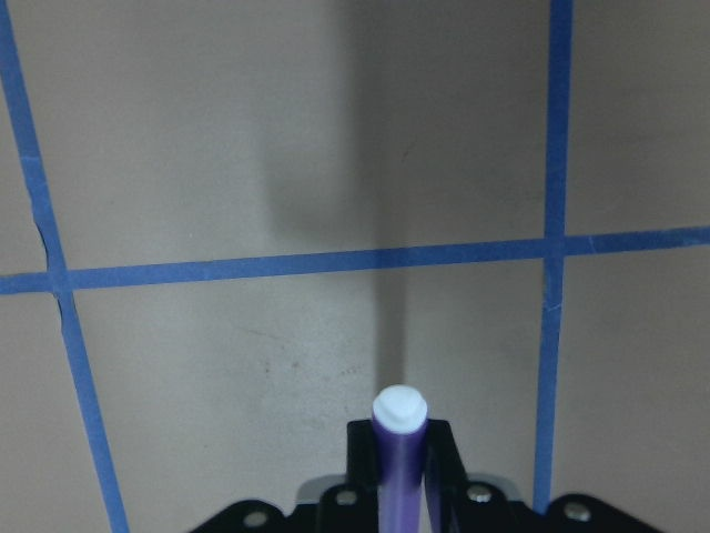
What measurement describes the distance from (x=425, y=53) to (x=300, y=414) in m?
0.19

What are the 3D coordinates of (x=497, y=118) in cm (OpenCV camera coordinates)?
(6.3, -6.7, 23.4)

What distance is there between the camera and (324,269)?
253 mm

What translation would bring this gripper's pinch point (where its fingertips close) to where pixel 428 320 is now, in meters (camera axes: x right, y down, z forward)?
(0.023, -0.030, 0.102)

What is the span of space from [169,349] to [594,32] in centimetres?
25.0

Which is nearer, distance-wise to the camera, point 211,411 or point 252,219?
point 252,219

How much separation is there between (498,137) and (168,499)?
0.26 metres

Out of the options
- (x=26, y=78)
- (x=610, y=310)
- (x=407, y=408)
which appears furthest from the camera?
(x=610, y=310)

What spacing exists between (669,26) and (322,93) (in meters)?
0.16

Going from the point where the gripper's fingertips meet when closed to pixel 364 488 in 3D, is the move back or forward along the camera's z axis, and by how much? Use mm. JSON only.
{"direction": "back", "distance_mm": 42}

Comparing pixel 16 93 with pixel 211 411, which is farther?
pixel 211 411

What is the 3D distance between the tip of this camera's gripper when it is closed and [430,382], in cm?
11.5

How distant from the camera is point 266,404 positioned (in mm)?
274

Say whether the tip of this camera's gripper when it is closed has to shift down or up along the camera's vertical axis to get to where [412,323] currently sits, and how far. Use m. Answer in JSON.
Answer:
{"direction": "up", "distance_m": 0.029}

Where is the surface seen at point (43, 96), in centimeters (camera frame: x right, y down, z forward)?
(-13.9, -7.5, 22.5)

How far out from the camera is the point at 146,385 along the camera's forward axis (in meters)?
0.27

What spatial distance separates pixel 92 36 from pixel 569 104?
212 millimetres

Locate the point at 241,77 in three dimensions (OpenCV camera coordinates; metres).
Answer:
(-0.052, -0.083, 0.226)

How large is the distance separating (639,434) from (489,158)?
179 mm

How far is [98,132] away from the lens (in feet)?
0.76

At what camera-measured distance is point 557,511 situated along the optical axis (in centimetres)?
10.6

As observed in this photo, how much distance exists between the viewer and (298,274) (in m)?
0.25

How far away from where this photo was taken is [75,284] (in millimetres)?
251

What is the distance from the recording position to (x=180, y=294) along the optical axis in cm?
25.5

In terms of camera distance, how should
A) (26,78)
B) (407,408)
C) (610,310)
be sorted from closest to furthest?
(407,408) < (26,78) < (610,310)

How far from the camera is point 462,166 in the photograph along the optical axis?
24.0 cm

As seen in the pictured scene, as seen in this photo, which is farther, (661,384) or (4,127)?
(661,384)
